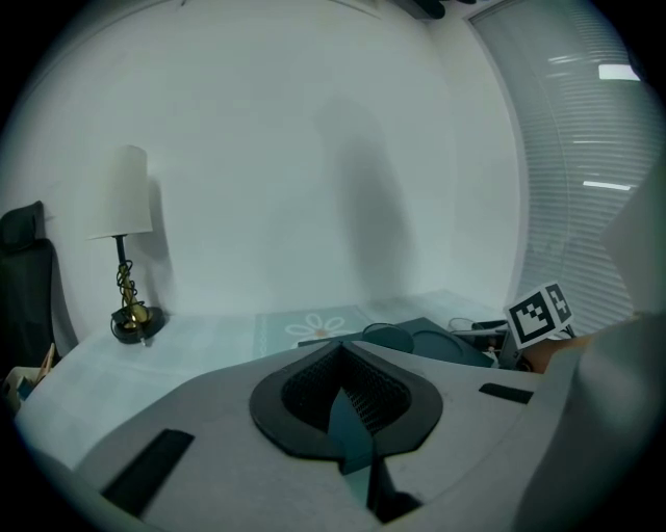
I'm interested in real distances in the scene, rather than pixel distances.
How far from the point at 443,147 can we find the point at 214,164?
2.572 ft

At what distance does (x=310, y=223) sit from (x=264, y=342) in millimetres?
280

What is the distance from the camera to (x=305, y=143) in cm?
31.9

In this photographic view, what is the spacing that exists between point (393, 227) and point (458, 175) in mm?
459

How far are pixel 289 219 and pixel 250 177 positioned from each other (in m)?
0.134

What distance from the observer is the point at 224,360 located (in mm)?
209

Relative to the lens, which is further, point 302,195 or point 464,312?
point 464,312

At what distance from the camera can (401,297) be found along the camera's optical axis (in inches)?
20.87

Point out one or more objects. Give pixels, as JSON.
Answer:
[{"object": "table lamp", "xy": [125, 197]}]

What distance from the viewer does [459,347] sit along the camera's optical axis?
0.621 feet

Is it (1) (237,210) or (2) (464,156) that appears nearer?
(1) (237,210)

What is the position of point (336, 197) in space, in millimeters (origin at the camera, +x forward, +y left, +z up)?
(379, -1, 172)

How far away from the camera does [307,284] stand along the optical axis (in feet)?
1.318

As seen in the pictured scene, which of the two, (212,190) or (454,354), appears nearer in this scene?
(454,354)

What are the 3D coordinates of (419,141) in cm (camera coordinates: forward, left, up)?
(43.1, -29.5, 43.8)

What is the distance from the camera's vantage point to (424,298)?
1.721 feet

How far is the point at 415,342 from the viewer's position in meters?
0.209

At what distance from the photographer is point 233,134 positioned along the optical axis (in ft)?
0.840
